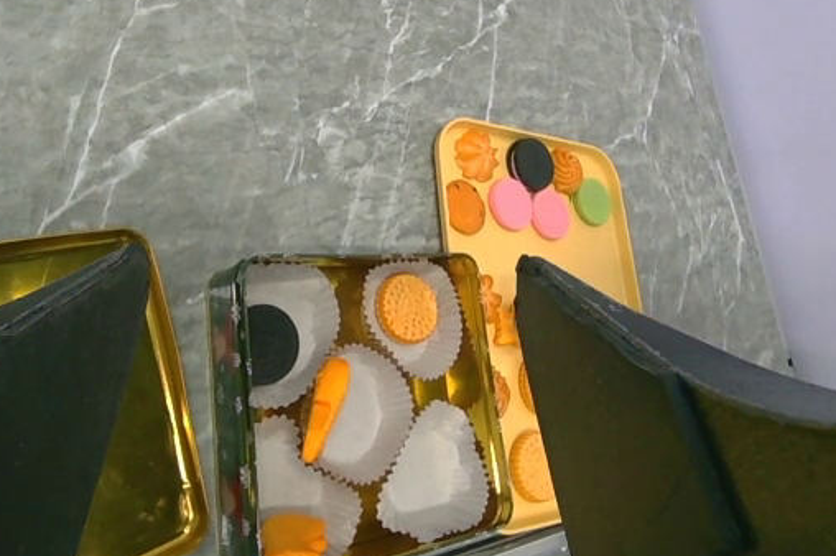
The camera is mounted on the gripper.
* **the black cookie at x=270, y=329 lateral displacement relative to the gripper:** Left 45 mm.
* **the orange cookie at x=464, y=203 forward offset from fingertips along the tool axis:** 234 mm.
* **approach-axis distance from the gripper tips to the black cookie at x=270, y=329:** 97 mm.
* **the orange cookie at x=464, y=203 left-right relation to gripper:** Right.
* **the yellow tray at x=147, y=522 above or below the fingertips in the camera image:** Below.
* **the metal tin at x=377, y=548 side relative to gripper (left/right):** Right.
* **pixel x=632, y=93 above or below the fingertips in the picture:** Above.
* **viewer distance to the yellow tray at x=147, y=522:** 331 mm.
